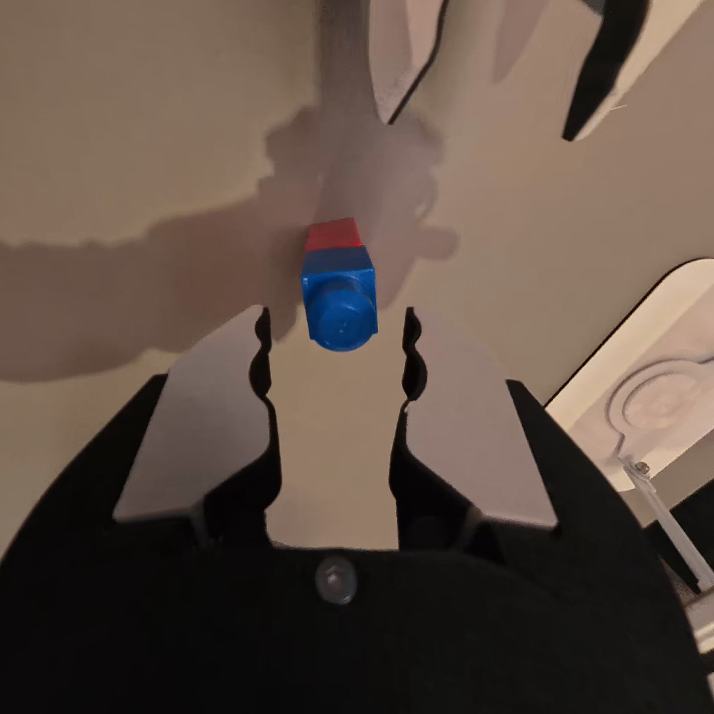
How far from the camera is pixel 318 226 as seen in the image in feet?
0.751

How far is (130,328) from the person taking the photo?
0.881 feet

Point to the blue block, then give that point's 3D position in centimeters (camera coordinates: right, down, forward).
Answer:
(339, 297), at (-0.7, -2.3, 13.2)

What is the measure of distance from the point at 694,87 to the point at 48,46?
1.235 ft

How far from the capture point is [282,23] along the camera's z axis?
0.594 feet

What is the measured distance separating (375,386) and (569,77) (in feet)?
0.812

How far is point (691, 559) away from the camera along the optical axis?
0.285 metres

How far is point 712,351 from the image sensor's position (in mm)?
318

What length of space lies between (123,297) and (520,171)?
29.6 centimetres

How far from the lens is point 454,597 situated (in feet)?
0.166

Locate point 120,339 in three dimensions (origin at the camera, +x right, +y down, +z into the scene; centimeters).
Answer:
(-19.1, -1.5, 27.2)

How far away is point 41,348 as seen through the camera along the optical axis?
0.271 m

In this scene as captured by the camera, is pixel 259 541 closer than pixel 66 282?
Yes

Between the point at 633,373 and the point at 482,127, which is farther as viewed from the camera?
the point at 633,373

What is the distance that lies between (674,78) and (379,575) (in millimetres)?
315

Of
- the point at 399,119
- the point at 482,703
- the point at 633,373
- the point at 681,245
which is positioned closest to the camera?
the point at 482,703

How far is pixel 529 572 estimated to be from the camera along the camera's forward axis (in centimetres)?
5.8

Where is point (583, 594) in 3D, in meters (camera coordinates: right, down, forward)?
(0.033, 0.034, 0.056)
